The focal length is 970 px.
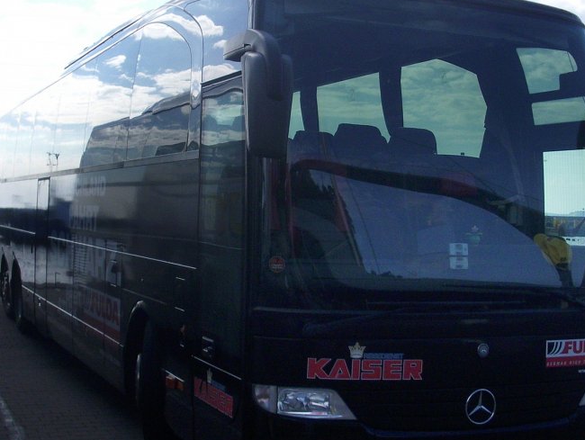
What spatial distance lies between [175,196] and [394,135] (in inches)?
70.7

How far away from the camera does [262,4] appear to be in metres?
5.65

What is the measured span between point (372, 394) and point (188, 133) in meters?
2.28

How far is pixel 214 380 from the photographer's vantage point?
5.98m

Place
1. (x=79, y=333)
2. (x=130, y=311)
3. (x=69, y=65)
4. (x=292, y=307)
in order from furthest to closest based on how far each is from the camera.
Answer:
(x=69, y=65) → (x=79, y=333) → (x=130, y=311) → (x=292, y=307)

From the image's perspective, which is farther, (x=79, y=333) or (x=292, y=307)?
(x=79, y=333)

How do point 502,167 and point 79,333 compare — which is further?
point 79,333

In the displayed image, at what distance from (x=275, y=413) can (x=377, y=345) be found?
682 mm

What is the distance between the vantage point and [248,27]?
18.7 ft

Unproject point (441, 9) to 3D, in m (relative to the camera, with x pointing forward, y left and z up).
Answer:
(6.08, -0.94, 1.32)

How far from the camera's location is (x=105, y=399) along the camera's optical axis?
9.56 m

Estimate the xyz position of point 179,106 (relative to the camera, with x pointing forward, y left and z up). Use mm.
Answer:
(6963, 813, 816)

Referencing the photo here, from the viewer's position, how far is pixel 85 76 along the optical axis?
34.4 feet

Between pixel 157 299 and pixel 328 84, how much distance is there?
2324mm

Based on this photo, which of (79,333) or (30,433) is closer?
(30,433)

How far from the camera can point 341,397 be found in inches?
214

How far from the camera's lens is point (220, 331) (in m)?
5.87

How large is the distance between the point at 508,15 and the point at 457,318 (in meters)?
2.06

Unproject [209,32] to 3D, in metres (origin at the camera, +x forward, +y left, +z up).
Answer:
(6.50, 0.56, 1.26)

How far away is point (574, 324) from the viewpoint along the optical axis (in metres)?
5.97

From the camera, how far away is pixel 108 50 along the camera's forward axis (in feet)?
31.5

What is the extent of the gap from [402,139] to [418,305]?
0.98 m

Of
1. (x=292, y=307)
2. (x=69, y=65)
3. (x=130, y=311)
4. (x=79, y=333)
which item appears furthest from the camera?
(x=69, y=65)
